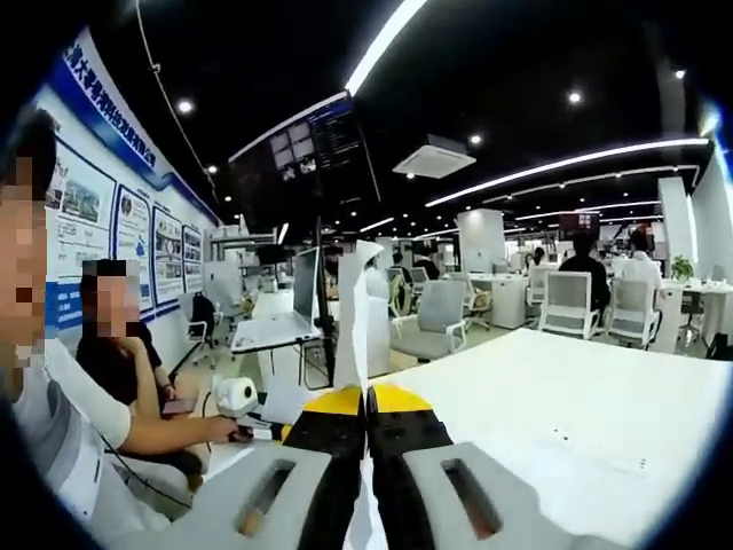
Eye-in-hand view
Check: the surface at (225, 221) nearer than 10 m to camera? yes
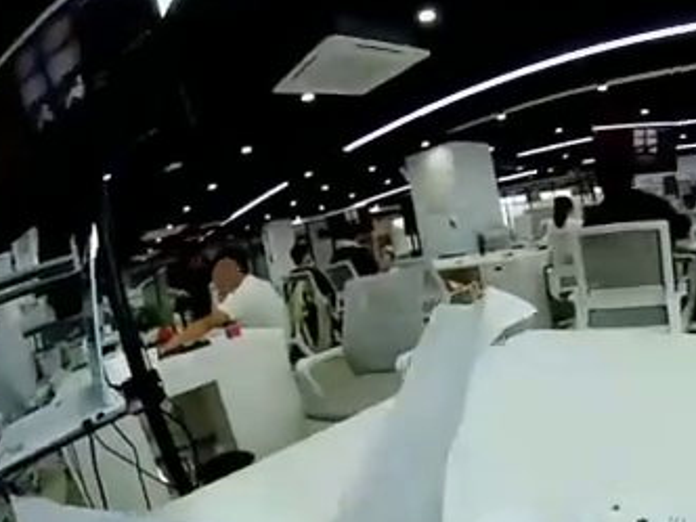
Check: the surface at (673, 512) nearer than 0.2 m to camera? no
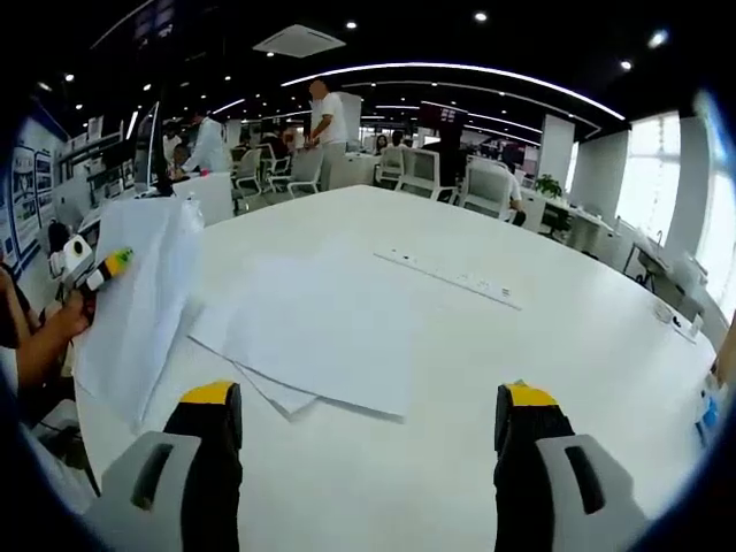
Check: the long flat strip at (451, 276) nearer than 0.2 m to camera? no
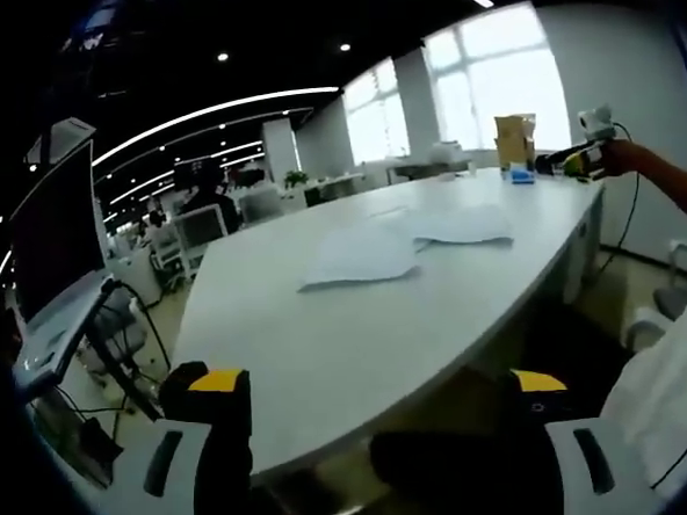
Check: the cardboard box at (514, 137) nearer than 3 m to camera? yes
